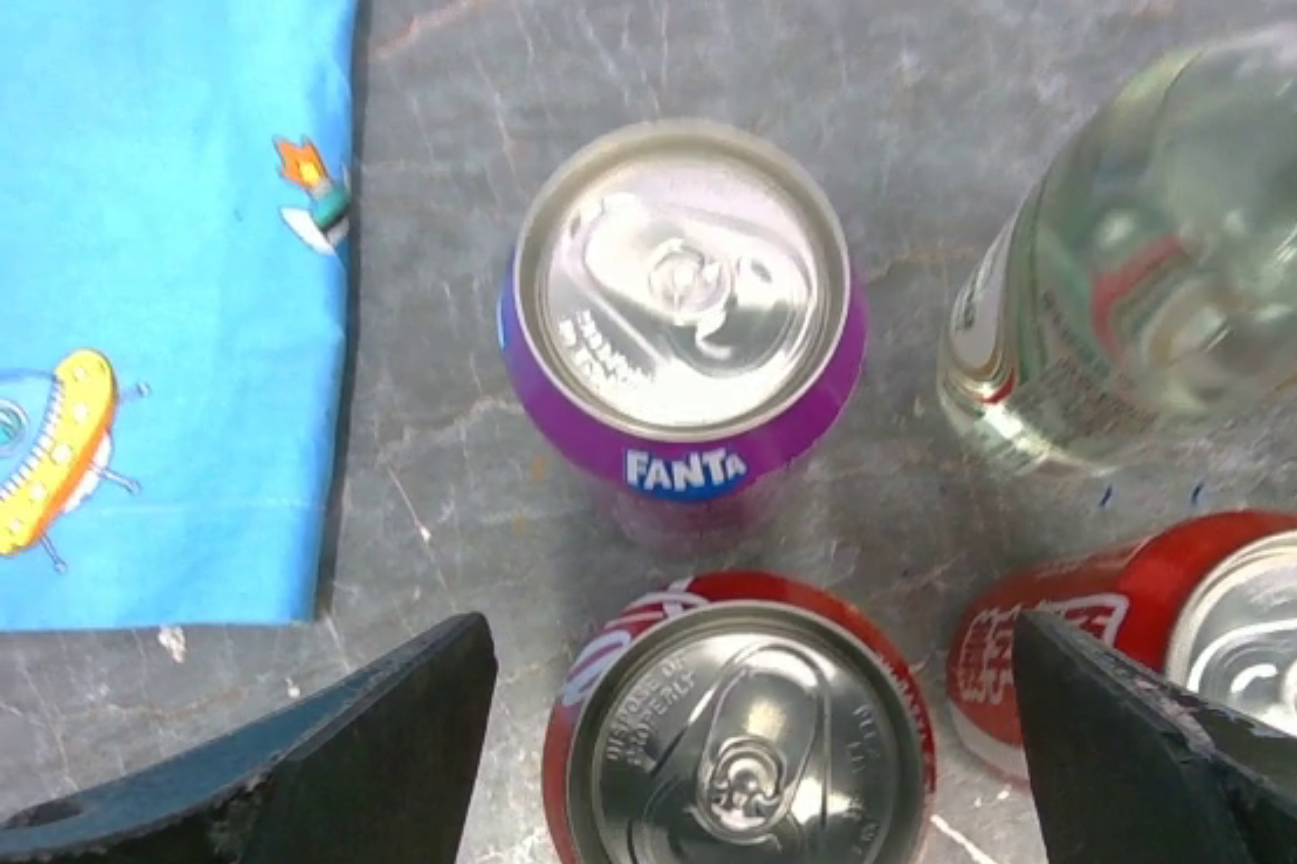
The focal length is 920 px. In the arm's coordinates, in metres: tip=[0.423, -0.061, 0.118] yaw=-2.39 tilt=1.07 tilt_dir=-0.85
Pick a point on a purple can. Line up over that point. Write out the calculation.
Purple can: at (684, 336)
Where the gripper would land: (748, 633)
Offset right in the picture ≈ -0.011 m
Offset up in the picture ≈ 0.046 m
Picture right, in the arm's axes = (cos(yaw), sin(yaw)) = (cos(-2.39), sin(-2.39)) = (-0.731, -0.683)
Picture up, in the arm's axes = (-sin(yaw), cos(yaw)) = (0.683, -0.731)
Move = offset right × picture right + offset up × picture up = -0.011 × (-0.731, -0.683) + 0.046 × (0.683, -0.731) = (0.039, -0.026) m
New position = tip + move = (0.423, -0.061) + (0.039, -0.026) = (0.462, -0.087) m
Distance to move = √(0.039² + (-0.026)²) = 0.047 m
Lined up before the move (within 0.02 m)? 0.047 ≥ 0.02, so no
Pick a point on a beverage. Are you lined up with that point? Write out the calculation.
Beverage: at (740, 762)
Where the gripper would land: (748, 633)
Offset right in the picture ≈ -0.002 m
Offset up in the picture ≈ -0.020 m
Picture right, in the arm's axes = (cos(yaw), sin(yaw)) = (cos(-2.39), sin(-2.39)) = (-0.731, -0.683)
Picture up, in the arm's axes = (-sin(yaw), cos(yaw)) = (0.683, -0.731)
Move = offset right × picture right + offset up × picture up = -0.002 × (-0.731, -0.683) + (-0.020) × (0.683, -0.731) = (-0.012, 0.016) m
New position = tip + move = (0.423, -0.061) + (-0.012, 0.016) = (0.411, -0.045) m
Distance to move = √((-0.012)² + 0.016²) = 0.02000 m
Lined up (within 0.02 m)? 0.02000 ≥ 0.02, so no
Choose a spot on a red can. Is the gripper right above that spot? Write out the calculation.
Red can: at (1127, 593)
Where the gripper would land: (748, 633)
Offset right in the picture ≈ 0.065 m
Offset up in the picture ≈ 0.006 m
Picture right, in the arm's axes = (cos(yaw), sin(yaw)) = (cos(-2.39), sin(-2.39)) = (-0.731, -0.683)
Picture up, in the arm's axes = (-sin(yaw), cos(yaw)) = (0.683, -0.731)
Move = offset right × picture right + offset up × picture up = 0.065 × (-0.731, -0.683) + 0.006 × (0.683, -0.731) = (-0.043, -0.049) m
New position = tip + move = (0.423, -0.061) + (-0.043, -0.049) = (0.380, -0.110) m
Distance to move = √((-0.043)² + (-0.049)²) = 0.065 m
Lined up (within 0.02 m)? 0.065 ≥ 0.02, so no
